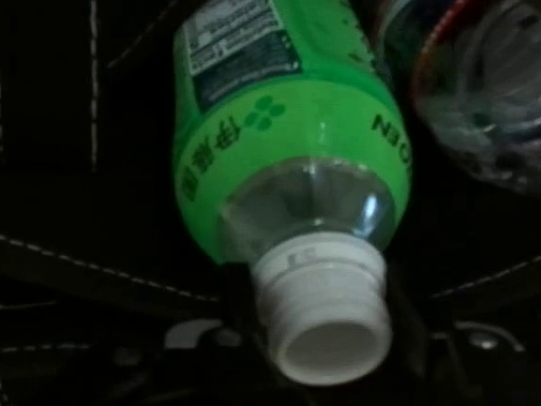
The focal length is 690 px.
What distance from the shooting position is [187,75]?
0.206 m

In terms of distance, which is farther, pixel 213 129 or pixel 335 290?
pixel 213 129

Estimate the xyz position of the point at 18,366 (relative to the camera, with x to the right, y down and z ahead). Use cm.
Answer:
(-6.8, 4.4, 17.7)

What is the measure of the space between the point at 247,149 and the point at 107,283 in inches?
2.04

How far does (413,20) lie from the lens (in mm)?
212

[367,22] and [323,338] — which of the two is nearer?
[323,338]

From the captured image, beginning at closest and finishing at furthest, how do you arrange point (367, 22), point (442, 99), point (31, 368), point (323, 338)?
point (323, 338), point (31, 368), point (442, 99), point (367, 22)

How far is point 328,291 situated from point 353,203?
1.18 inches

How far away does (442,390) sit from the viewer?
13.1 cm

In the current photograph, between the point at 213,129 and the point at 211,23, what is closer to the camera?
the point at 213,129

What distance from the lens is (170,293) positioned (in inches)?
7.22

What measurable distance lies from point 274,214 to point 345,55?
5.2cm

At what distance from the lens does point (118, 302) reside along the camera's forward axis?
18.2 centimetres

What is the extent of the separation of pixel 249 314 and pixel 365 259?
0.033m

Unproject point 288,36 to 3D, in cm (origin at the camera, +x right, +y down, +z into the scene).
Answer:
(0.4, -4.6, 19.6)

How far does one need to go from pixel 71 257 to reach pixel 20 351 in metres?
0.030

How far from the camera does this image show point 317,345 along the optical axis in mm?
150

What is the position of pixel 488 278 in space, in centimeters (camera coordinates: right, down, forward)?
(5.9, 2.1, 19.7)

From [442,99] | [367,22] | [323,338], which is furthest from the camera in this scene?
[367,22]

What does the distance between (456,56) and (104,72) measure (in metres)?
0.097

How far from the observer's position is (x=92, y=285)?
179 mm

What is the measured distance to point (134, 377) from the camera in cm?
11.0

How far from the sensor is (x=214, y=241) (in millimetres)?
181
